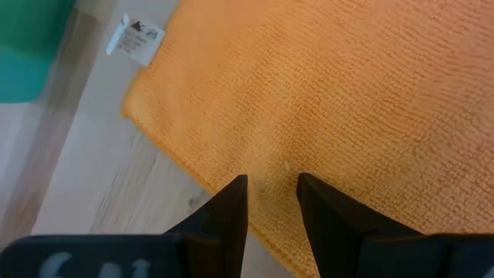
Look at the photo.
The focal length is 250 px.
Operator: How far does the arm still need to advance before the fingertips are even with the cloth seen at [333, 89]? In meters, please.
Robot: 0.010 meters from the fingertips.
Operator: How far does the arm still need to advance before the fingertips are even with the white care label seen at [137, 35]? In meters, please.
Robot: 0.050 meters from the fingertips.
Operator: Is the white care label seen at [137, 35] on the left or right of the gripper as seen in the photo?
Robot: Left, as far as I can tell.
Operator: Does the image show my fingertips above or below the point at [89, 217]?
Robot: The fingertips appear above the point at [89, 217] in the image.
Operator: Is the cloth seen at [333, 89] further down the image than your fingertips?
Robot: No.
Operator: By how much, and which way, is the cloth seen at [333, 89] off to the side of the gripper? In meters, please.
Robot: For the cloth seen at [333, 89]: 0.025 meters right.
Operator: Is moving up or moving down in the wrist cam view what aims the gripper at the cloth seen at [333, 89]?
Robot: I'd say up.
